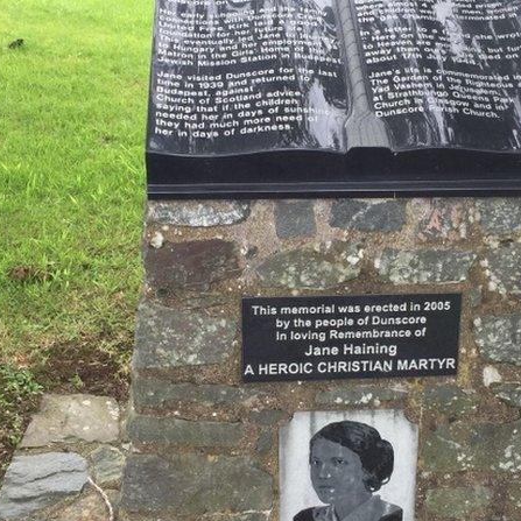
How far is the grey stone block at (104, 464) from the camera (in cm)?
350.8
